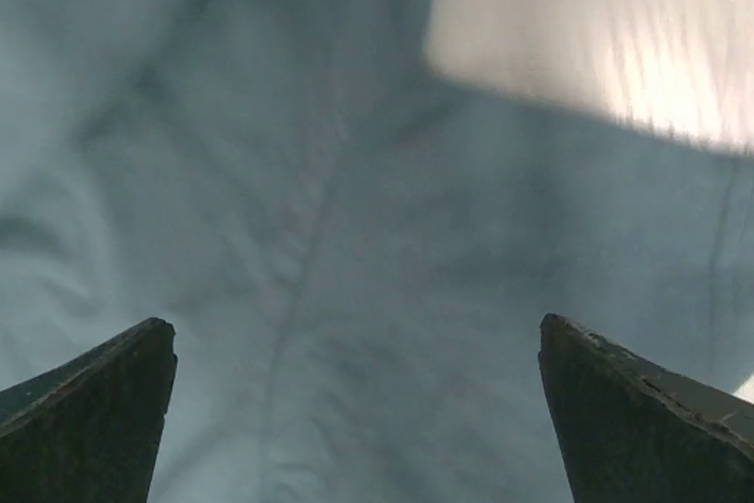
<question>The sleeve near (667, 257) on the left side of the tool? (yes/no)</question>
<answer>No</answer>
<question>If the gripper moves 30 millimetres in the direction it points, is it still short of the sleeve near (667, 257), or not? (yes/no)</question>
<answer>Yes</answer>
